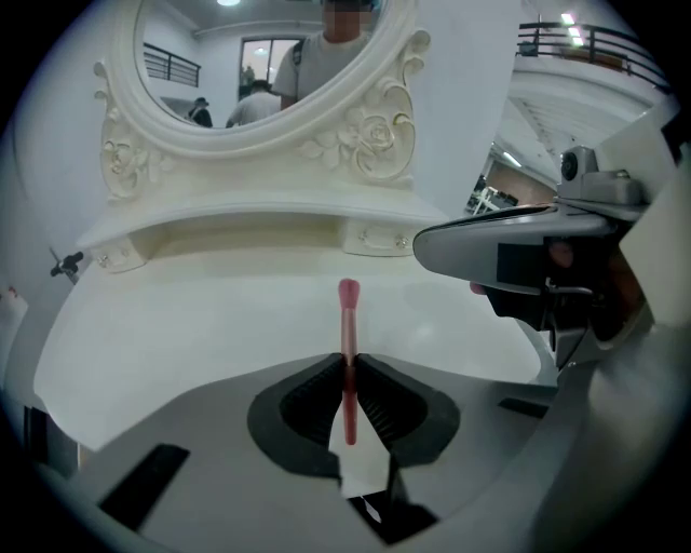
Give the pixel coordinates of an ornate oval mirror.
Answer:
[270,65]

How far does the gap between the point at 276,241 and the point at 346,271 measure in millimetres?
141

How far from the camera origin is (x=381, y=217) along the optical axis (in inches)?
8.75

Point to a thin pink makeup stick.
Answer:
(349, 331)

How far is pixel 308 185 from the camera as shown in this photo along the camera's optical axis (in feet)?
0.905

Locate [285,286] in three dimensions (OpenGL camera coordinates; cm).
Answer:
(-8.6, -1.7, -21.7)

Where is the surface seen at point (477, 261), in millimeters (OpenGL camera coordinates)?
(66, 7, -70)

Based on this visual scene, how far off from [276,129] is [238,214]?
154 mm

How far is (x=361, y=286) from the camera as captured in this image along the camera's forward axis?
23.7 centimetres

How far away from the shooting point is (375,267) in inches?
10.73

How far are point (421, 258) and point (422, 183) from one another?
1.200 ft

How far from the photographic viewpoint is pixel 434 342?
7.26 inches

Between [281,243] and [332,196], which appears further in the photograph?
[281,243]

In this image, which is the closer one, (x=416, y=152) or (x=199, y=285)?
(x=199, y=285)

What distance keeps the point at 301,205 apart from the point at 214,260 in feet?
0.574

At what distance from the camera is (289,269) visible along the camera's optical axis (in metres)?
0.240

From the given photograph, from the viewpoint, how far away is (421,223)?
240 millimetres

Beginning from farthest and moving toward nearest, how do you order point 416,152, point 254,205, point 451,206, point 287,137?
point 451,206 → point 416,152 → point 287,137 → point 254,205

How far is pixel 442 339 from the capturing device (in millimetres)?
188
